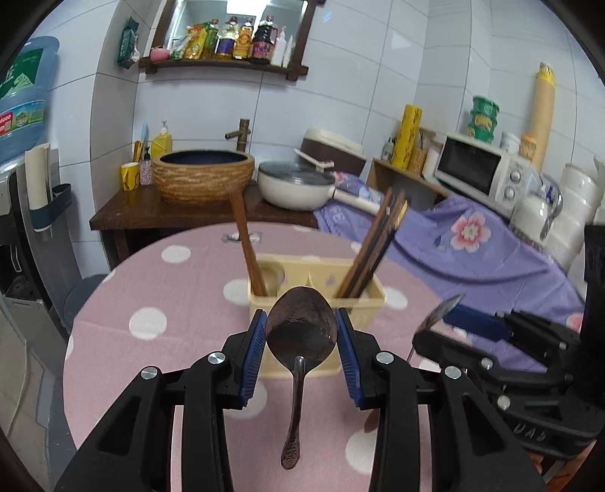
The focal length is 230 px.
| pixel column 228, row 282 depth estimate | 43.5 centimetres |
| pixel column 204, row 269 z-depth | 45.4 centimetres |
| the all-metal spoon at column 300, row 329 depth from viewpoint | 10.8 centimetres |
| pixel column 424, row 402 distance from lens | 6.4 centimetres |
